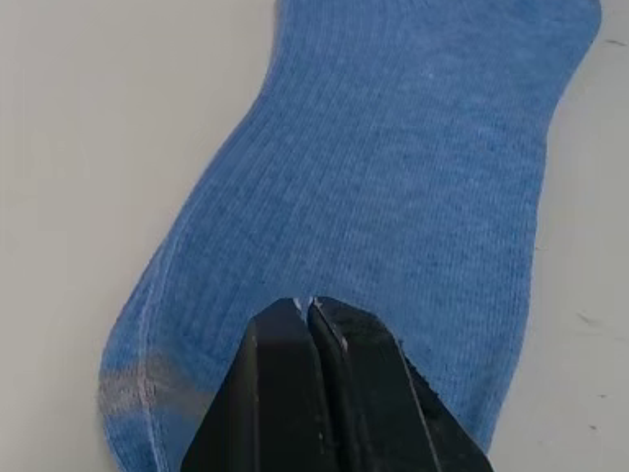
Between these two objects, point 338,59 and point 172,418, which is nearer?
point 172,418

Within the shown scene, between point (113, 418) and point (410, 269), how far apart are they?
6.4 centimetres

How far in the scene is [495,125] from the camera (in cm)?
16.1

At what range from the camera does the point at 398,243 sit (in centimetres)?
13.5

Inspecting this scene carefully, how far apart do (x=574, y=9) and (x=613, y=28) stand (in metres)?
0.025

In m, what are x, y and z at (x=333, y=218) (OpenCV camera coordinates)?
(0.004, -0.004, 0.136)

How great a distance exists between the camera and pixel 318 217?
135 mm

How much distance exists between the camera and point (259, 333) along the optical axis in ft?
0.251

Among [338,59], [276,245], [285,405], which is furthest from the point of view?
[338,59]

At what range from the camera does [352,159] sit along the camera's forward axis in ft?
0.484

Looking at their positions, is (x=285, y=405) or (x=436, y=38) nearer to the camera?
(x=285, y=405)

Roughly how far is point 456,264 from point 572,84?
97 millimetres

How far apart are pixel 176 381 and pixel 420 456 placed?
5.4 centimetres

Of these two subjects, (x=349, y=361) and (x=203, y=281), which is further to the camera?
(x=203, y=281)

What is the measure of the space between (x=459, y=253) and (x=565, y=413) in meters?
0.040

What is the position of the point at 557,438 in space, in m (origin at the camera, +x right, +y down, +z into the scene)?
(0.049, 0.041, 0.133)

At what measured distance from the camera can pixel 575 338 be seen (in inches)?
5.72

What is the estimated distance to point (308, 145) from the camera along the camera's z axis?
148 millimetres

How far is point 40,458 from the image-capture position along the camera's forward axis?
0.122 metres

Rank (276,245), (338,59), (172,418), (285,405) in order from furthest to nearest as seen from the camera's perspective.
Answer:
(338,59) → (276,245) → (172,418) → (285,405)

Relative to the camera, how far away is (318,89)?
16.2 cm

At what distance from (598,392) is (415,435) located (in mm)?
91

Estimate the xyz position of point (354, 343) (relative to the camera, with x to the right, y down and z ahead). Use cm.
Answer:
(0.5, 1.2, 7.5)
